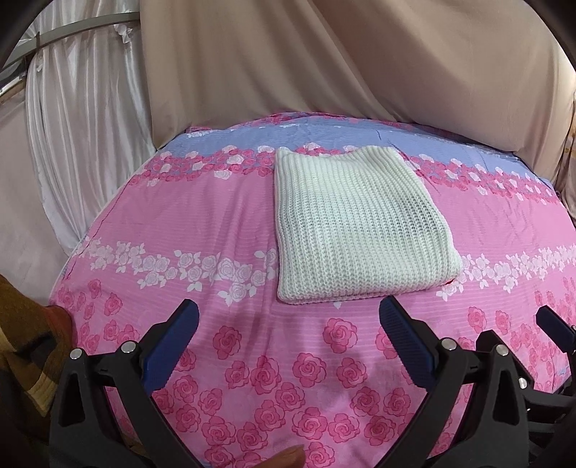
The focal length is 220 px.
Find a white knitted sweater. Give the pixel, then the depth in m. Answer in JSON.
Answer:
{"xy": [356, 227], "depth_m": 0.230}

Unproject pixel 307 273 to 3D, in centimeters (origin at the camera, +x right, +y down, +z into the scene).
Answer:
(1.9, 3.8, 21.1)

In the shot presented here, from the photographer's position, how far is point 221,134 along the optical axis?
0.546 meters

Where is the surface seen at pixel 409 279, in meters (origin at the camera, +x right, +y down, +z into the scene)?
(0.122, 0.046, 0.195)

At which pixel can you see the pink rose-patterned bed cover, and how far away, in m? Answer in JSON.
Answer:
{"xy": [202, 223], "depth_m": 0.326}

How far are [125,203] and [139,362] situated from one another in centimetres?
46.5

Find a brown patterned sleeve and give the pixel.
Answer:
(25, 353)

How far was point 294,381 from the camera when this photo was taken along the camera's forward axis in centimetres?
18.0

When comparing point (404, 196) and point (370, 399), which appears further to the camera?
point (404, 196)

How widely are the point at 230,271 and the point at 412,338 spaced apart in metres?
0.225

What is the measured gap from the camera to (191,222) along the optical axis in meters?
0.331

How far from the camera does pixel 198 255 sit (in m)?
0.287

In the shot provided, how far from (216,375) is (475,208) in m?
0.504

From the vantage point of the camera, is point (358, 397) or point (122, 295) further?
point (122, 295)

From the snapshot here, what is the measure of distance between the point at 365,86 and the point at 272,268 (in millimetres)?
579

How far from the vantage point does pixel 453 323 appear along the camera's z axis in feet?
0.646

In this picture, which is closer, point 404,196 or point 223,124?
point 404,196

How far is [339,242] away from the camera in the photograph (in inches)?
8.66

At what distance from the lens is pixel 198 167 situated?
1.463 feet

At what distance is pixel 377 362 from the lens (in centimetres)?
18.5
